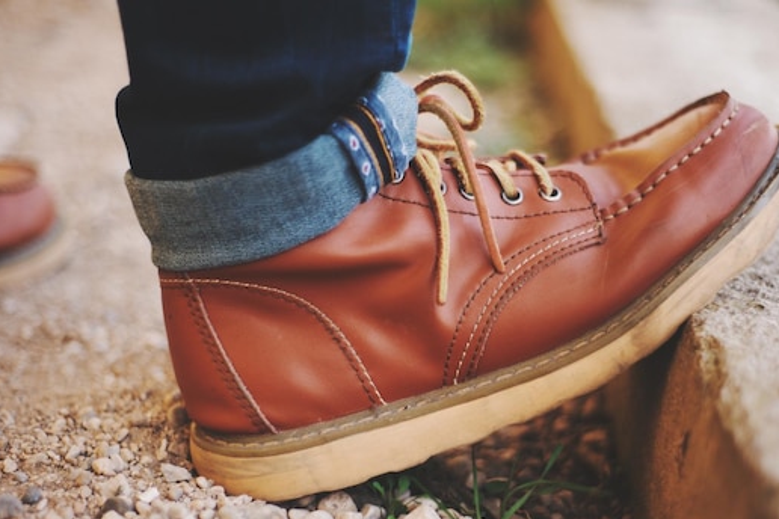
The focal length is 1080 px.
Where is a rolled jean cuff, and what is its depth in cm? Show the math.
Pixel: (280, 189)
Edges: (153, 246), (415, 125)
Span in the image = √((415 − 153)² + (246 − 125)²) = 289 px
Real span ≈ 11.8 cm
Distance = focal length × real span ÷ span in the image = 1080 × 11.8 ÷ 289 = 44.1 cm
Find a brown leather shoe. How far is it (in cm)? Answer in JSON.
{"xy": [470, 296], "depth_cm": 47.6}
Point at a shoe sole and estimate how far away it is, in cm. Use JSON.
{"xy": [512, 383], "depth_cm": 48.4}
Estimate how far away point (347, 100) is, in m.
0.443
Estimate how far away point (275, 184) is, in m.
0.431
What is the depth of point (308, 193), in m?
0.437
